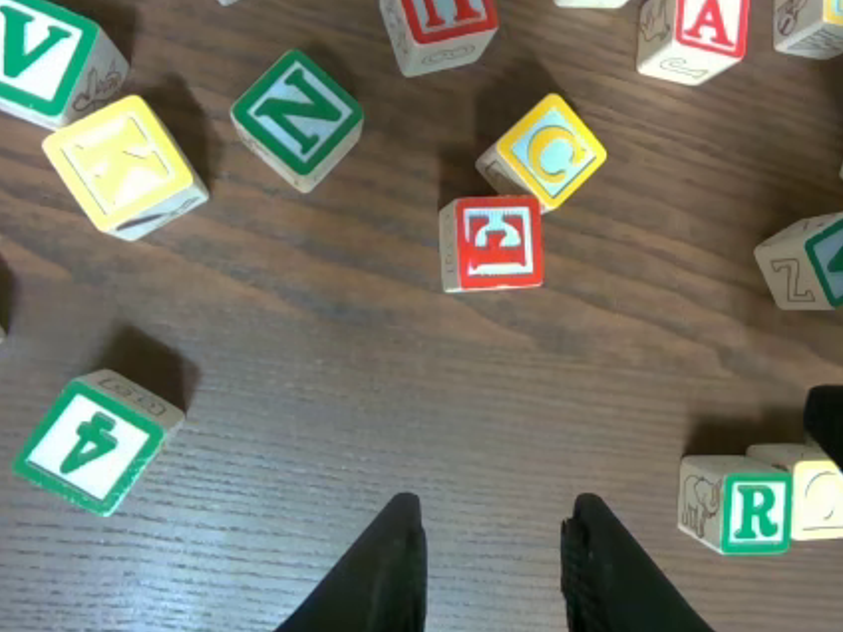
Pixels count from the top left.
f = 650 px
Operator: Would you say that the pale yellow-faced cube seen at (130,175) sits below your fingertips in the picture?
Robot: No.
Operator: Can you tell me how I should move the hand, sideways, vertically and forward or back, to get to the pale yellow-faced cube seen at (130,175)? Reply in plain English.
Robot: To get to the pale yellow-faced cube seen at (130,175): 4.0 inches left, 0.9 inches up and 4.3 inches forward.
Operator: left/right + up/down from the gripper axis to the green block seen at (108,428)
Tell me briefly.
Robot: Move the gripper 4.2 inches left and 1.6 inches down.
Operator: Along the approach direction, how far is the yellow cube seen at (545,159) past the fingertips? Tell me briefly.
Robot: Roughly 5.7 inches.
